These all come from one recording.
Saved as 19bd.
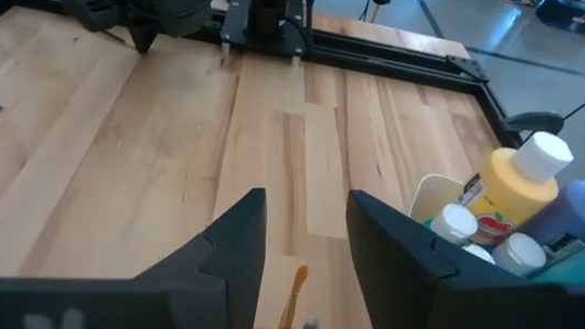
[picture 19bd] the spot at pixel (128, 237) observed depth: 303 millimetres.
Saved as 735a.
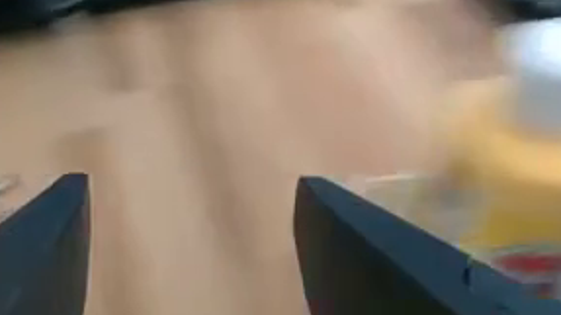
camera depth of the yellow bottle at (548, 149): 198 millimetres.
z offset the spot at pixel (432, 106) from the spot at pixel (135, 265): 99 millimetres.
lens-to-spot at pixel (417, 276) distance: 76 millimetres.
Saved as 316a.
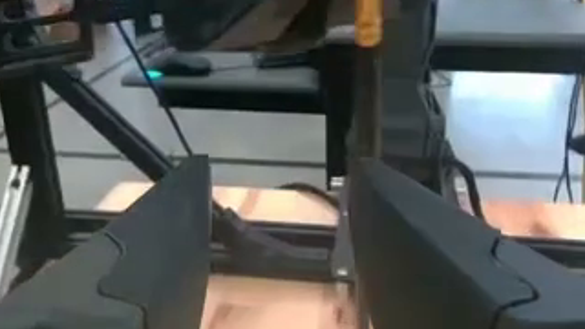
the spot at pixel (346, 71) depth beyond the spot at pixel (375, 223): 813 millimetres.
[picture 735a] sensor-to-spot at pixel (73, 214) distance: 84 millimetres.
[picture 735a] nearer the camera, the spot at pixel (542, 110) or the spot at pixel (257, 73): The spot at pixel (542, 110).
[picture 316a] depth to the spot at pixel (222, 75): 994 millimetres.
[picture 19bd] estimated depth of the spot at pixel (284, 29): 535 millimetres.
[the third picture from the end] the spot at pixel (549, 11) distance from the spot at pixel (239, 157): 4246 millimetres.
